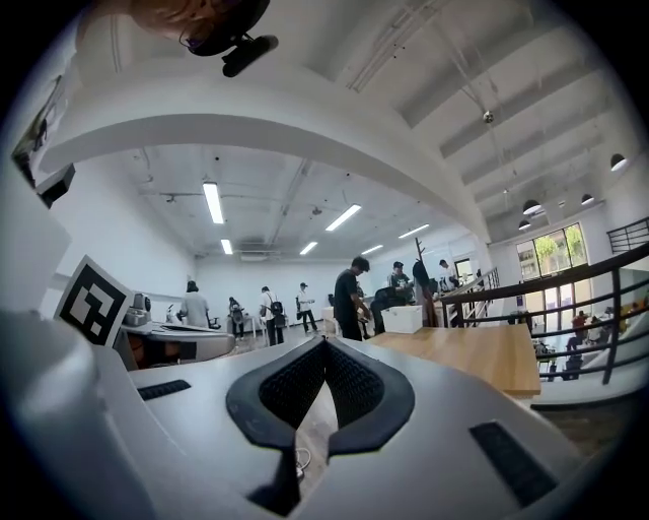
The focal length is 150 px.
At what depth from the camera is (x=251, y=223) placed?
142.20 inches

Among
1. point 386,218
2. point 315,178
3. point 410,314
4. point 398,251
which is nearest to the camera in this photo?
point 410,314

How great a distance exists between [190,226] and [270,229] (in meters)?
2.059

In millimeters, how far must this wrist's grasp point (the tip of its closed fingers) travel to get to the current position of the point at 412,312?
1339

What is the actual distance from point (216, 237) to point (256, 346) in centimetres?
311.0

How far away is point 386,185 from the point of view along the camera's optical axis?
4.160ft

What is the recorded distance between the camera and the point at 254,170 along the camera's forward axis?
2136 millimetres

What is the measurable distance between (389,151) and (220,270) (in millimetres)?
5302

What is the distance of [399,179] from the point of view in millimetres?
1191

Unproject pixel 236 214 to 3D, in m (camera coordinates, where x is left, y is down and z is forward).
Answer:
(2.029, -1.025, 3.105)

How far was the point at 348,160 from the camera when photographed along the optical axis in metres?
0.966

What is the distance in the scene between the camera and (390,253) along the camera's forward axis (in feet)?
18.696

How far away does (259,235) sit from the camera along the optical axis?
13.902 ft

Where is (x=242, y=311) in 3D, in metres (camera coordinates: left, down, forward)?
(2.591, 1.610, 4.279)

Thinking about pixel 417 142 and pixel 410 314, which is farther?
pixel 417 142

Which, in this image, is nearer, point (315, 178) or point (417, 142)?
point (417, 142)

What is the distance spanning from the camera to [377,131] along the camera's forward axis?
1.190 metres

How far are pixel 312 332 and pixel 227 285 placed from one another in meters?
3.090

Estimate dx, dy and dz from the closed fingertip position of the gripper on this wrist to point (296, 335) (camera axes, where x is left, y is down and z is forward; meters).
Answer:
(0.843, 2.158, 4.014)

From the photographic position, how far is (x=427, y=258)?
15.637ft

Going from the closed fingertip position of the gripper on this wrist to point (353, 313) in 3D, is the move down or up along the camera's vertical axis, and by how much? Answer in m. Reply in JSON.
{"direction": "down", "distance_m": 0.643}

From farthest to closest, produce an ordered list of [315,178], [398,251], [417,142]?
1. [398,251]
2. [315,178]
3. [417,142]

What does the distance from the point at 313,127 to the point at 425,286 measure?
5.801 ft

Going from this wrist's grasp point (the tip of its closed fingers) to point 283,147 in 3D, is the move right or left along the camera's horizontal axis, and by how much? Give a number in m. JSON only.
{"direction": "left", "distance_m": 0.251}

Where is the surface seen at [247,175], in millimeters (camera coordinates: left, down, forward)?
(1307, -1420, 2198)

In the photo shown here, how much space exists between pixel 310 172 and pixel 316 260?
3865 millimetres
